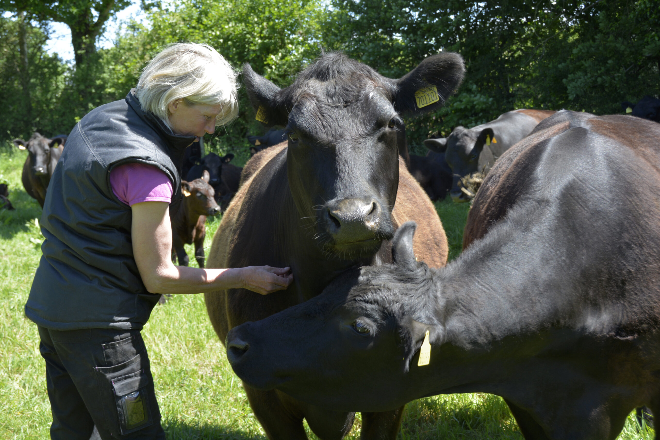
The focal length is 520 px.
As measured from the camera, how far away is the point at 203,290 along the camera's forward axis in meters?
2.38

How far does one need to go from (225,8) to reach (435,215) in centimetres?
1743

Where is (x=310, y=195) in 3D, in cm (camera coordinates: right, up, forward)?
(-9, 11, 233)

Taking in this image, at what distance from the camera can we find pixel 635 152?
10.0ft

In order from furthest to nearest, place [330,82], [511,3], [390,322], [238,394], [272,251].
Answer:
[511,3]
[238,394]
[272,251]
[330,82]
[390,322]

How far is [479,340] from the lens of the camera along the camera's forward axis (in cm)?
215

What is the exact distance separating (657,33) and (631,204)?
29.8ft

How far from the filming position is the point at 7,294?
6.45m

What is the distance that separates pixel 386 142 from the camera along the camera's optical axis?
93.0 inches

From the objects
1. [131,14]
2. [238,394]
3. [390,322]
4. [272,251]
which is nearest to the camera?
[390,322]

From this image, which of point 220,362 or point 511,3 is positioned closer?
point 220,362

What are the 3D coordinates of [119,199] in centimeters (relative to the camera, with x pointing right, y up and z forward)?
(-83, 8, 207)

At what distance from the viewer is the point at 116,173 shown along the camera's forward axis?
6.73 ft

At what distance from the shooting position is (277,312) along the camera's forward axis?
267 centimetres

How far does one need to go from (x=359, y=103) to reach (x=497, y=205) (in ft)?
4.66

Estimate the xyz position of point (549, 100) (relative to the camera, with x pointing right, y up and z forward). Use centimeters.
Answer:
(528, 288, 1262)

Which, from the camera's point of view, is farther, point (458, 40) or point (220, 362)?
point (458, 40)

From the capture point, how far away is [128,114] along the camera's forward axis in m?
2.21

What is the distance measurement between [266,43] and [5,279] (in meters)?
13.9

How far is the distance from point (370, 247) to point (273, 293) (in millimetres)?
860

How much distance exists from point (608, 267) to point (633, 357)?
0.44 metres

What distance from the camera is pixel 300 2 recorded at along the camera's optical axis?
19.7m

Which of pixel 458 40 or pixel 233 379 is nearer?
pixel 233 379
